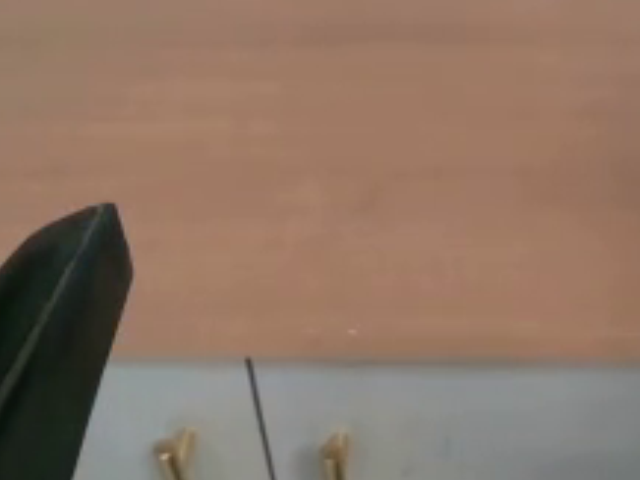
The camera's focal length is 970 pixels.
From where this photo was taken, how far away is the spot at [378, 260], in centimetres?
42.9 centimetres.
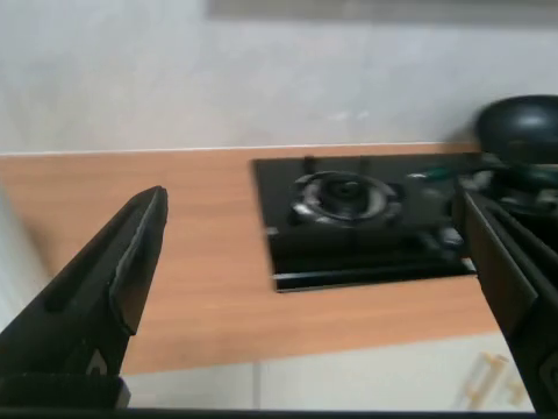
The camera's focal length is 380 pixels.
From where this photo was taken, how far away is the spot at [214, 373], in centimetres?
49.2 centimetres.
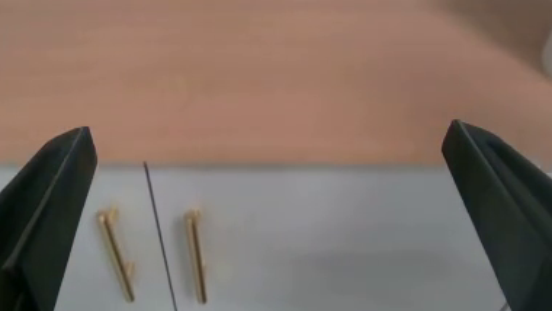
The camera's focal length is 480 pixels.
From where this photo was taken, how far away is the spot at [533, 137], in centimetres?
38.9 centimetres.
